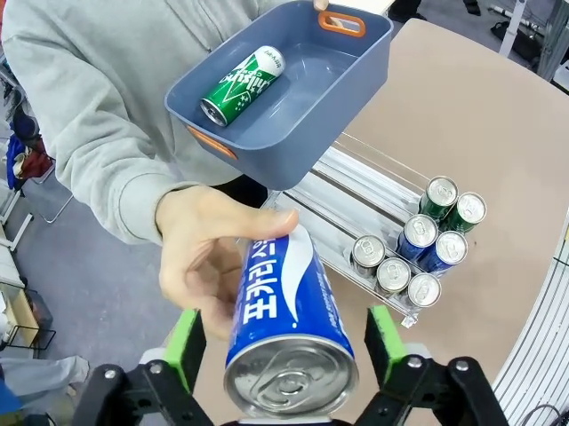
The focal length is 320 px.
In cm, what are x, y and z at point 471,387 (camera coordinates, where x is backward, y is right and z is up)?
(-7.8, 5.8, -5.4)

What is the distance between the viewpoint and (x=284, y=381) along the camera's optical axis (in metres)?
0.108

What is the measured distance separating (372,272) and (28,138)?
6.981 feet

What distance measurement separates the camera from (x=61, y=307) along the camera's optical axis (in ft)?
5.550

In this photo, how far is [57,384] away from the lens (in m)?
1.269

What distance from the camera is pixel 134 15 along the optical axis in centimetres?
35.7

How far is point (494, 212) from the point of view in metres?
0.562

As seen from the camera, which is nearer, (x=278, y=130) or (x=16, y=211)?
(x=278, y=130)

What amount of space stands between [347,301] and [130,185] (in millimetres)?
435

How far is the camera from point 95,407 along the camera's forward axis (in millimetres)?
68

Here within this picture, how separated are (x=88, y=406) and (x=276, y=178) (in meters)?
0.299

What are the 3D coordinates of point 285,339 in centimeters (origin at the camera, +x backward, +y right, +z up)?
(-10.2, 0.0, -4.2)

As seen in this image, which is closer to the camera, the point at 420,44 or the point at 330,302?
the point at 330,302

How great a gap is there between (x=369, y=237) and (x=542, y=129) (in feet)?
1.883

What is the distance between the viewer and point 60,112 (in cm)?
32.9

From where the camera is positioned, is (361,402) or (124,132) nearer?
(124,132)

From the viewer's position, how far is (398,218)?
1.961ft
